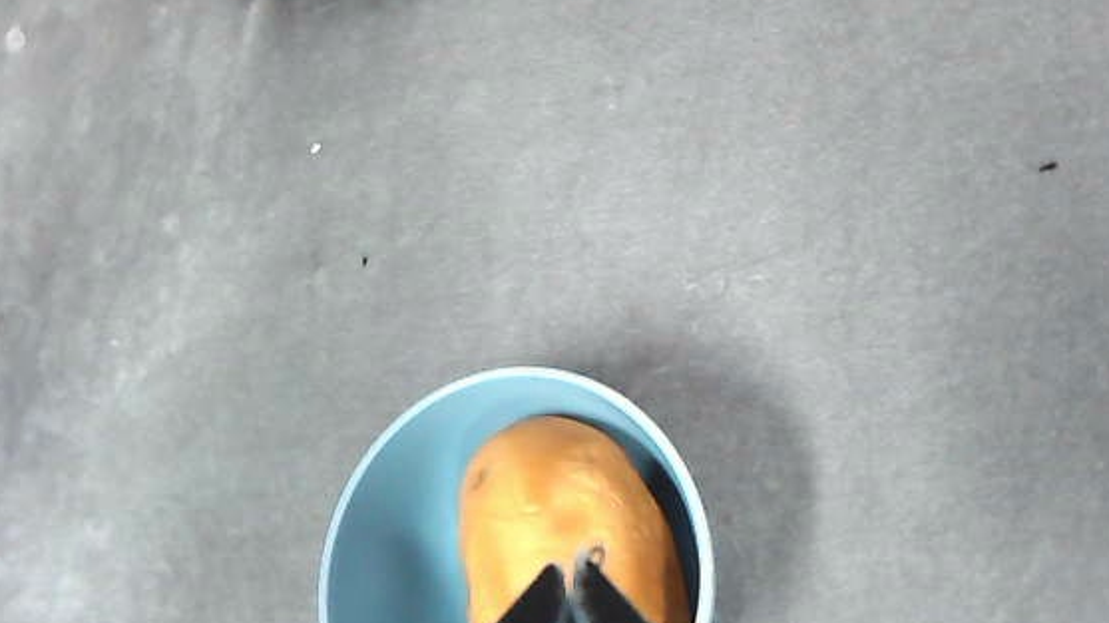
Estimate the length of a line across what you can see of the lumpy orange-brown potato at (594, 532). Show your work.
True span ≈ 6.1 cm
Edge pixels: (460, 532), (671, 532)
Apparent span = 671 − 460 = 211 px
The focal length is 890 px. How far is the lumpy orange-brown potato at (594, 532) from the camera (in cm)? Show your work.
Distance from the camera = focal length × true span ÷ apparent span = 890 × 6.1 ÷ 211 = 25.7 cm
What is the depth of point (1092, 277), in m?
0.264
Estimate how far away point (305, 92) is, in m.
0.398
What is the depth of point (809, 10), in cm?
31.8
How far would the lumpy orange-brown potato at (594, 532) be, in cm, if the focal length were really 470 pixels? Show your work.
Distance from the camera = focal length × true span ÷ apparent span = 470 × 6.1 ÷ 211 = 13.6 cm
